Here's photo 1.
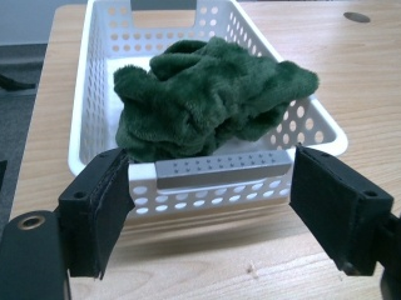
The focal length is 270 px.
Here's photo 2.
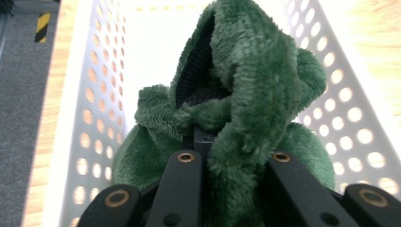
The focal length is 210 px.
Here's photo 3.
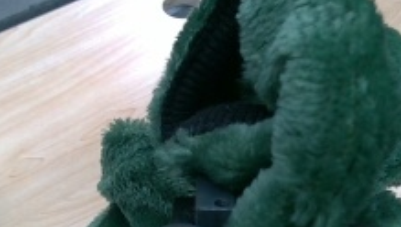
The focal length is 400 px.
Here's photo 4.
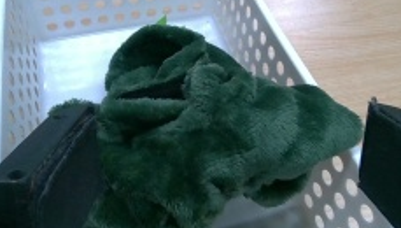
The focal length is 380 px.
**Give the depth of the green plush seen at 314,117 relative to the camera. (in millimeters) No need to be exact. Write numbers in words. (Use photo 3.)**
sixty-nine millimetres

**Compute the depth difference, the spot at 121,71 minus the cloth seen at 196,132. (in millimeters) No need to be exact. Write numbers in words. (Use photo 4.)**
ninety-eight millimetres

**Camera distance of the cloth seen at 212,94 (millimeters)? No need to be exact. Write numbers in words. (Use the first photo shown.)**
one hundred seventy-five millimetres

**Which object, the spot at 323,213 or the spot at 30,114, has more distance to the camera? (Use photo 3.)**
the spot at 30,114

